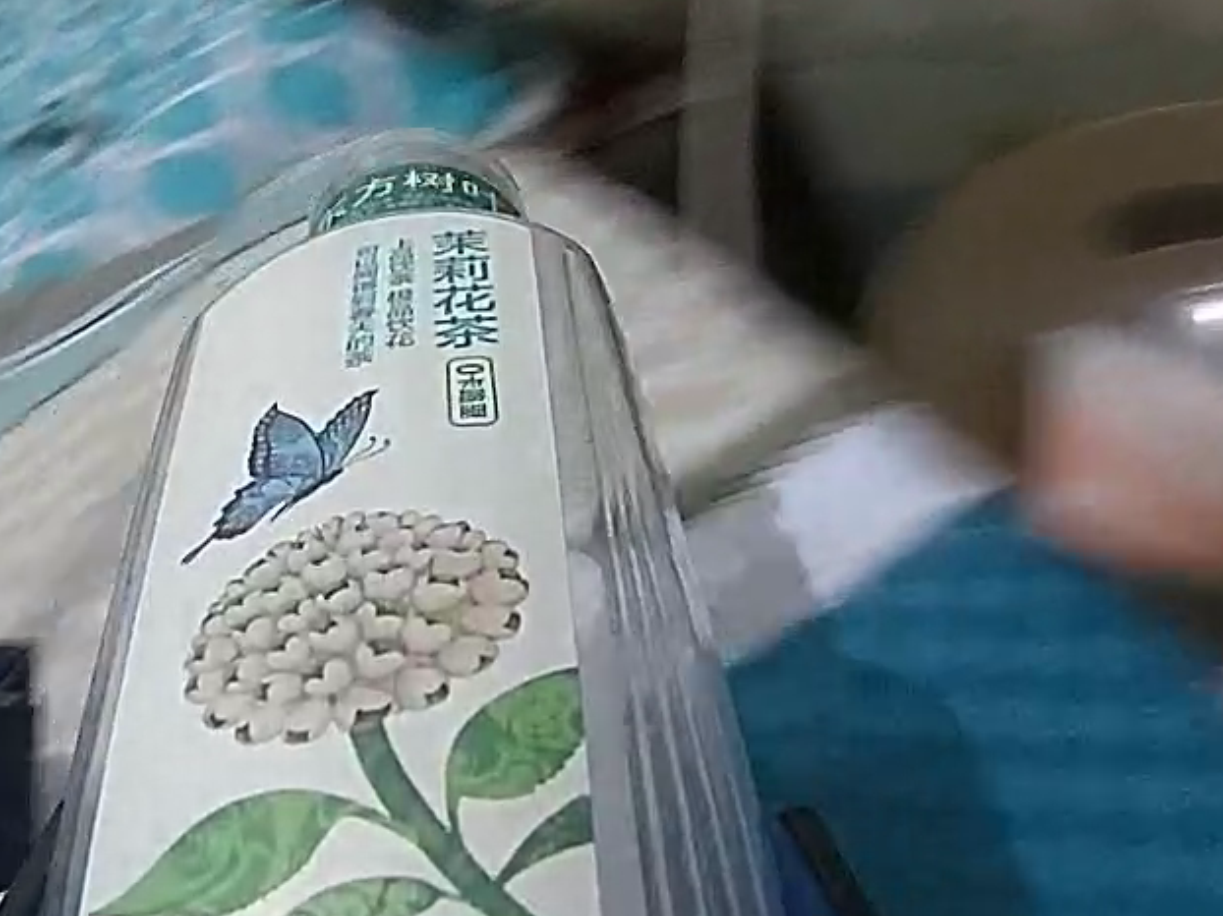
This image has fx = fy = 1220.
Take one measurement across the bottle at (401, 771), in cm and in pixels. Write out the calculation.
Real size ≈ 5.6 cm
Edges: (85, 732), (762, 816)
Size in pixels = sqrt((762 - 85)^2 + (816 - 732)^2) = 682 px
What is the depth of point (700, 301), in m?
0.33
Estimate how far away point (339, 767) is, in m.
0.09
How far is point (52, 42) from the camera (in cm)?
162.0
